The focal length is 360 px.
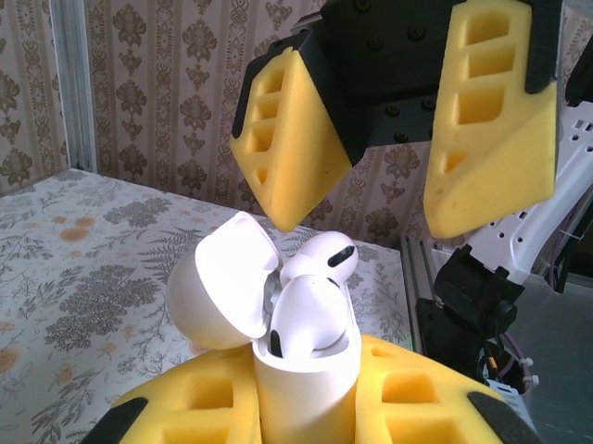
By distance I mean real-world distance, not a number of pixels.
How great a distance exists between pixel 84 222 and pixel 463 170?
64.9 centimetres

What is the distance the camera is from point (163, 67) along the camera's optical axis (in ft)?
2.304

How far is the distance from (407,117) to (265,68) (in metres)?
0.064

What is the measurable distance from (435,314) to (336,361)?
525mm

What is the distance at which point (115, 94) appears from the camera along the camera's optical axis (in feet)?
2.448

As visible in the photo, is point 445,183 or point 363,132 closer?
point 445,183

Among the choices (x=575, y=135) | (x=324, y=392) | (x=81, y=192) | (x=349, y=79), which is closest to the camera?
(x=324, y=392)

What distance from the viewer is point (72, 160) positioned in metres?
0.798

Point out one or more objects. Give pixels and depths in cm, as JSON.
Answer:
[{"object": "lid", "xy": [227, 291], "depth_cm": 6.6}, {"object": "white charging case", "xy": [306, 389], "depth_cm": 6.0}]

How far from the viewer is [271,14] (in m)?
0.629

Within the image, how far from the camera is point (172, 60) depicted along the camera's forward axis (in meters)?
0.694

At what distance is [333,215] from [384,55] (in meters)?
0.638

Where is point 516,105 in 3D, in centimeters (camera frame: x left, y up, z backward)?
(-4.9, 2.6, -8.0)

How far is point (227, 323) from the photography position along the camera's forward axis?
0.063 metres

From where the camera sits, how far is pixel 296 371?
60 mm

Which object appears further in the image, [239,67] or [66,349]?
[239,67]

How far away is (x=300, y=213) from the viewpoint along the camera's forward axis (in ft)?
0.418

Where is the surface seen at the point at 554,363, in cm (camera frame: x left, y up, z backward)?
(-36.3, -20.0, -50.8)
